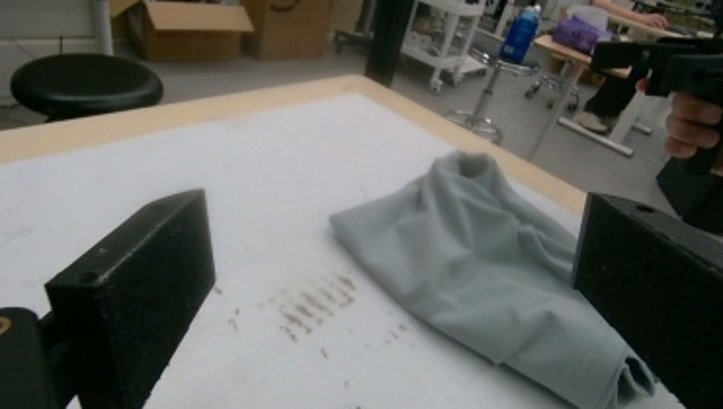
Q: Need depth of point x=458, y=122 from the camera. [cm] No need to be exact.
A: 215 cm
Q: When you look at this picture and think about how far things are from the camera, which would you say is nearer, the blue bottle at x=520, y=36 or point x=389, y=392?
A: point x=389, y=392
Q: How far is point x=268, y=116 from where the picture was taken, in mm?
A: 522 mm
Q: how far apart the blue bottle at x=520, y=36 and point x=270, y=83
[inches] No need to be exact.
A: 49 in
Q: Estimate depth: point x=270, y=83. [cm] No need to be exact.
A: 226 cm
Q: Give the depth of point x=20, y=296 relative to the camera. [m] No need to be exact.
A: 0.25 m
